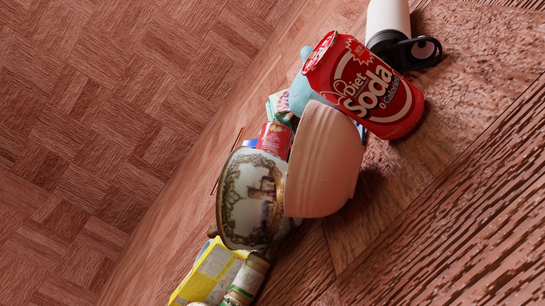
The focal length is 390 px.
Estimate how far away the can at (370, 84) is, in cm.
46.7
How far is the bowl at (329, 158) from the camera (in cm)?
48.4
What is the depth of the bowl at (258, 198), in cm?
57.4
